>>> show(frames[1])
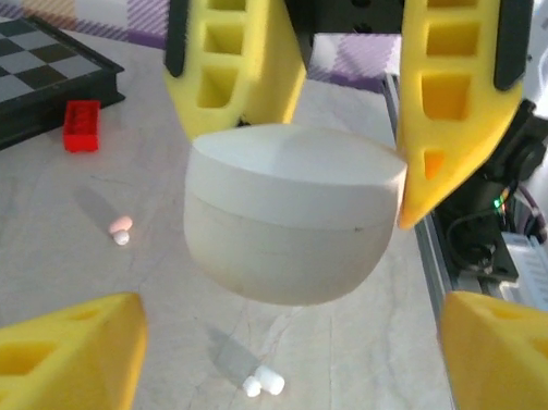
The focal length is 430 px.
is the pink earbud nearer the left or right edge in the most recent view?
left
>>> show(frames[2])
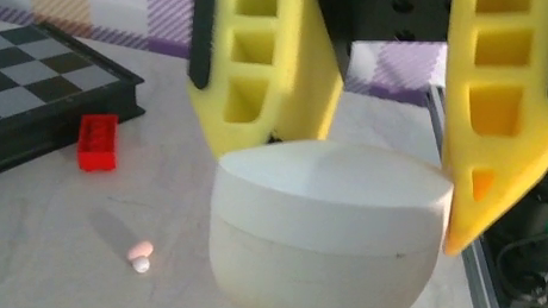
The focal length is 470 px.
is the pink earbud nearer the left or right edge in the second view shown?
left
